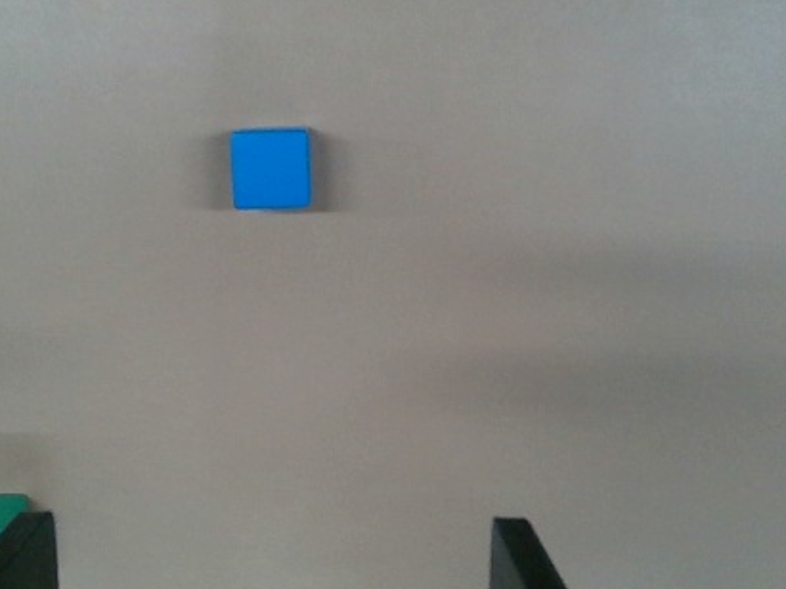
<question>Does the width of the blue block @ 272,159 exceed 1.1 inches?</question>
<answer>Yes.</answer>
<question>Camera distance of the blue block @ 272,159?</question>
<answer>47.1 centimetres.</answer>
